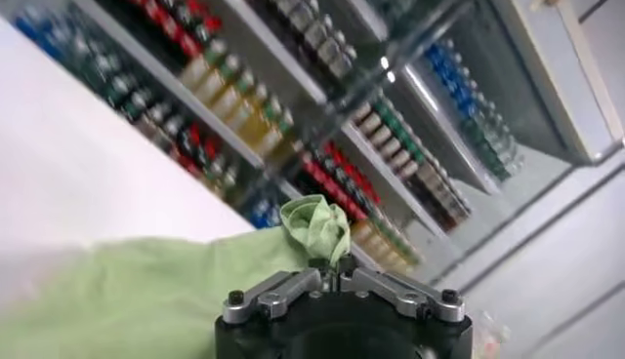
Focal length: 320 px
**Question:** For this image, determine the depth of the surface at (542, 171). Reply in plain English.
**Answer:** Estimated at 5.8 ft.

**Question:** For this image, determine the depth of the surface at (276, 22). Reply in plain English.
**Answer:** Estimated at 3.9 ft.

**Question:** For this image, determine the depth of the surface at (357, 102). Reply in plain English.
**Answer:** Estimated at 3.9 ft.

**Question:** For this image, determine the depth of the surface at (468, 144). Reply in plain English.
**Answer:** Estimated at 5.1 ft.

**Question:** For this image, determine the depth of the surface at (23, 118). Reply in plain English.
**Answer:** Estimated at 1.1 ft.

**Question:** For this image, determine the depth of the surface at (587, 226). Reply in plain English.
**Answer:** Estimated at 8.6 ft.

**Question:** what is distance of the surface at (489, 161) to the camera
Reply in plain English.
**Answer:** 5.3 ft.

